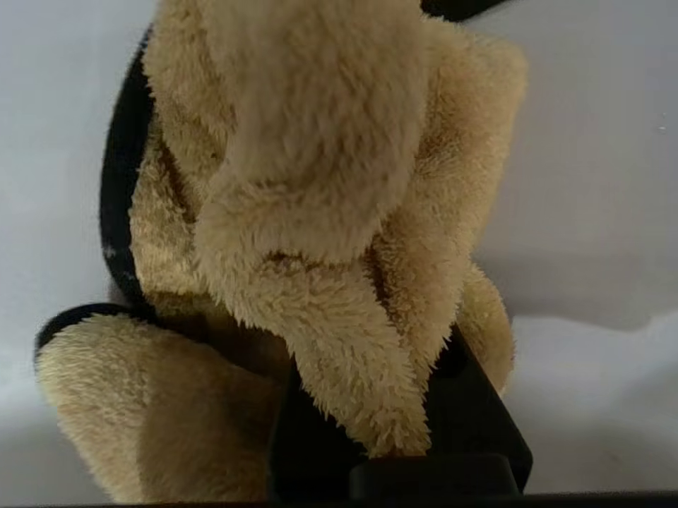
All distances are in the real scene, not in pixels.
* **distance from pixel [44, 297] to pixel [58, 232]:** 24 mm
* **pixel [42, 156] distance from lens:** 132 mm
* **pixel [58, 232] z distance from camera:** 138 mm
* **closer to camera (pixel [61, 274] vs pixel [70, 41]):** Pixel [70, 41]
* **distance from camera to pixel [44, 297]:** 145 mm
